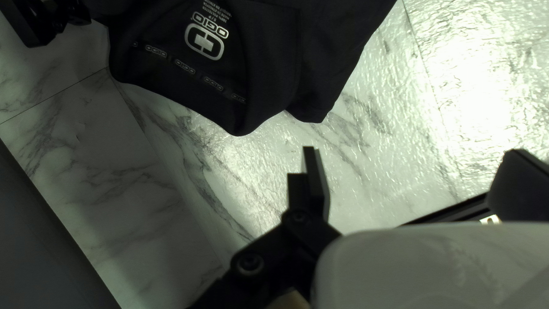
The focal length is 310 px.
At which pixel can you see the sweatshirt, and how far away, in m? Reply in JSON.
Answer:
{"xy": [268, 57], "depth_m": 0.276}

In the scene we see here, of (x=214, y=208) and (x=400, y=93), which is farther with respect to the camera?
(x=214, y=208)

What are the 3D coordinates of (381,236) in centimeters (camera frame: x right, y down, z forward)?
(2.5, 1.8, 7.4)

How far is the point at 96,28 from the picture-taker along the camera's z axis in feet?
1.046

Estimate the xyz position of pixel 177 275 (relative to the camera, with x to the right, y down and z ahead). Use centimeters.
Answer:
(-12.8, 14.7, 40.1)

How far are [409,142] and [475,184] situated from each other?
9.4 centimetres

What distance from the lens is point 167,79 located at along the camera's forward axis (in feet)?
0.986

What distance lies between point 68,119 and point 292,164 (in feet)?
0.845

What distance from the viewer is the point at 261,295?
0.091 meters

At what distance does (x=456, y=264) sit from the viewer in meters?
0.066

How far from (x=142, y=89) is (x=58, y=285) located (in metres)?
0.260

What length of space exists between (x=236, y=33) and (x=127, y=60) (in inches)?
4.35

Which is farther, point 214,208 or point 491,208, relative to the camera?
point 214,208

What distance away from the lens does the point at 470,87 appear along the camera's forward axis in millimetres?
323

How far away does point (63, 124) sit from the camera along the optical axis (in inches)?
13.73

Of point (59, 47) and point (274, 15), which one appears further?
point (59, 47)

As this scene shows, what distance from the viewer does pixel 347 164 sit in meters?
0.352

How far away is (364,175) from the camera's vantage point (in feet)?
1.164
